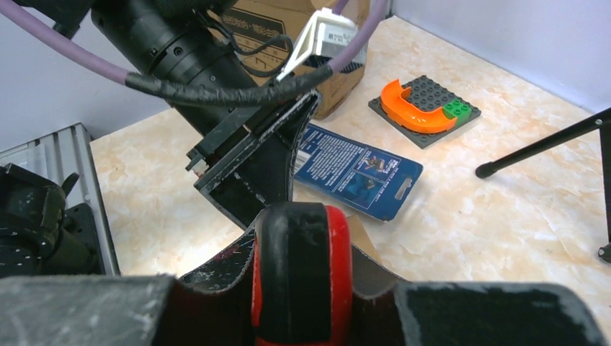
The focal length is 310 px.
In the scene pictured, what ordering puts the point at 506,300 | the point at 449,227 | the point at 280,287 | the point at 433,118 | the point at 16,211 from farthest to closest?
the point at 433,118, the point at 449,227, the point at 16,211, the point at 280,287, the point at 506,300

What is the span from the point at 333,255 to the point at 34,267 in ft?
1.175

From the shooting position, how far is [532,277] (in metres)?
0.338

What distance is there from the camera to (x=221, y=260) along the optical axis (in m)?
0.094

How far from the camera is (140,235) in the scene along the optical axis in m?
0.415

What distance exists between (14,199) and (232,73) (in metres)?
0.249

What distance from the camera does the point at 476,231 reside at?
1.239ft

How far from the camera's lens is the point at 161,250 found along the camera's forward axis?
1.305 feet

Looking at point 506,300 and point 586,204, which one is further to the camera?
point 586,204

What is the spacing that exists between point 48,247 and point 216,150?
234 millimetres

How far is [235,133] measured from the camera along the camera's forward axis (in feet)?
0.661

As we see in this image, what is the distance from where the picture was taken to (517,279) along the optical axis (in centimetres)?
33.8

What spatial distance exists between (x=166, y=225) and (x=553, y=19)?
67.9 cm

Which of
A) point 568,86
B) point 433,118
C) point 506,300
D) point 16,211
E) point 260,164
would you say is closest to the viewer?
point 506,300

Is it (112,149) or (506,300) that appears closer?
(506,300)

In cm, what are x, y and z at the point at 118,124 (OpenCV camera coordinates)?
(-37.1, -10.0, 61.2)

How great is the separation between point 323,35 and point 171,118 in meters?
0.434

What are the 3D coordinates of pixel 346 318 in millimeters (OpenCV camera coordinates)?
(9, 33, 71)

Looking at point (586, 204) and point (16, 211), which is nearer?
point (16, 211)

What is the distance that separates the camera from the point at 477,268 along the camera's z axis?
349mm

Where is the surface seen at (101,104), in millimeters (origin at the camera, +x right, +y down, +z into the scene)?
(-381, -131, 574)

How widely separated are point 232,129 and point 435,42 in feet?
1.997

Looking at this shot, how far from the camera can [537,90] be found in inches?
20.84
